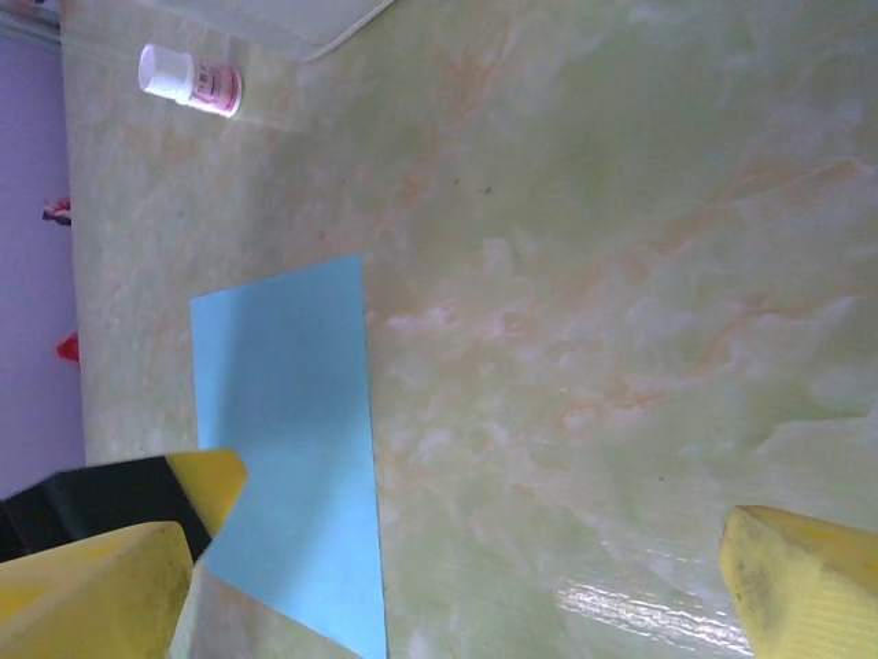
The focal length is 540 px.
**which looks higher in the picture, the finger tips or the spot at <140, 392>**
the spot at <140, 392>

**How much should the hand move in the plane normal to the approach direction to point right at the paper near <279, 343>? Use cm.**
left 9.6, then down 6.3

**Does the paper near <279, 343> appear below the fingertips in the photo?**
no

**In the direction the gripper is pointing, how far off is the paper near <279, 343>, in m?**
0.206

